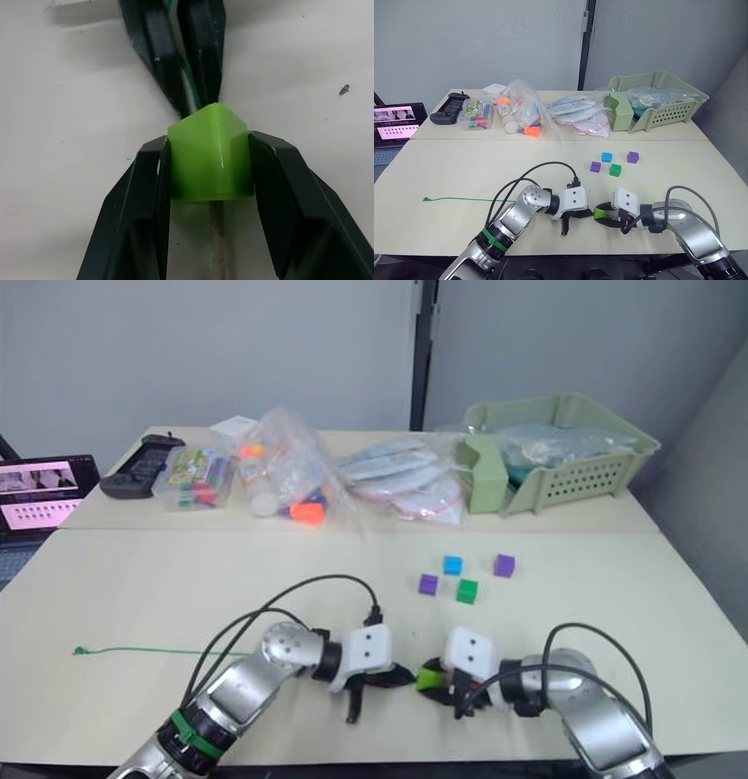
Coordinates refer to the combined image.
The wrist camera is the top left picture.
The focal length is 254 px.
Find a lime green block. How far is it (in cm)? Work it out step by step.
Position in the image: (210, 154)
Endpoints: (207, 105), (213, 200)
Apparent size = √((213 − 207)² + (200 − 105)²) = 95 px
Actual size ≈ 3.1 cm
Depth = focal length × actual size / apparent size = 254 × 3.1 / 95 = 8.3 cm
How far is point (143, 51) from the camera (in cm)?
9.7
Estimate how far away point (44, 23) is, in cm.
12.7
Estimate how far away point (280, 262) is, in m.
0.068
